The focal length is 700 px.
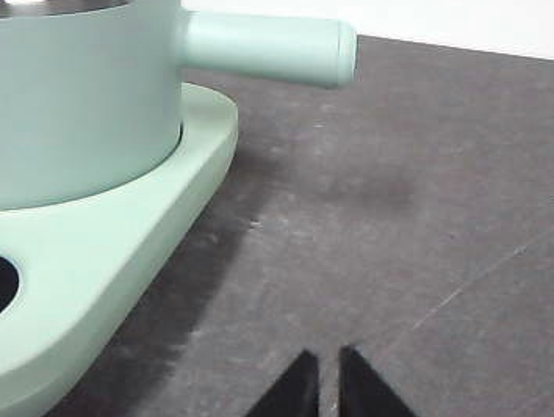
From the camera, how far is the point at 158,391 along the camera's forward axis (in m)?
0.290

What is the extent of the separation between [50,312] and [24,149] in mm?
76

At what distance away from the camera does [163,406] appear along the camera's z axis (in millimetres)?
283

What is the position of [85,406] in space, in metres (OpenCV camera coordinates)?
(-0.074, 0.077, 0.282)

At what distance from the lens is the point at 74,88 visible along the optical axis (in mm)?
284

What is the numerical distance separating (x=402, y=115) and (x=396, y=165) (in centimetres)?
8.5

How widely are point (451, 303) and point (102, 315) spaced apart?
17.3 centimetres

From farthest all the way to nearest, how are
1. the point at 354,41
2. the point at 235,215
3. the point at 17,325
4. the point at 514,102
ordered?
the point at 514,102, the point at 235,215, the point at 354,41, the point at 17,325

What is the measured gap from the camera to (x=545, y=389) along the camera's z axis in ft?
0.980

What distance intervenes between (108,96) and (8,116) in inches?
1.54

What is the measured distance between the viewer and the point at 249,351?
0.312 meters

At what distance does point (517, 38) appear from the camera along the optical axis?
26.79 inches

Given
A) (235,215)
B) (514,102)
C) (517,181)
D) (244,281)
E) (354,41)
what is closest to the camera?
(354,41)

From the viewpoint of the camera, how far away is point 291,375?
4.39 inches

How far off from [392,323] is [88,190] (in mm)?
150

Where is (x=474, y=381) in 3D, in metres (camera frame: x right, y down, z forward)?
(0.086, 0.075, 0.302)

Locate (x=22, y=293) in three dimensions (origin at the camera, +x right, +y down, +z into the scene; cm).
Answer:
(-8.8, 3.0, 25.3)

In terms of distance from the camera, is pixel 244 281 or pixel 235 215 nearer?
pixel 244 281

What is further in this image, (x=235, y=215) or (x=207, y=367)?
(x=235, y=215)

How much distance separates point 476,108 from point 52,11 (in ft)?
1.260

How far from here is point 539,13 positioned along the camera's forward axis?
2.182 ft

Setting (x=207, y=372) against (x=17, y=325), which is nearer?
(x=17, y=325)

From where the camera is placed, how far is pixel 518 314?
1.119 ft
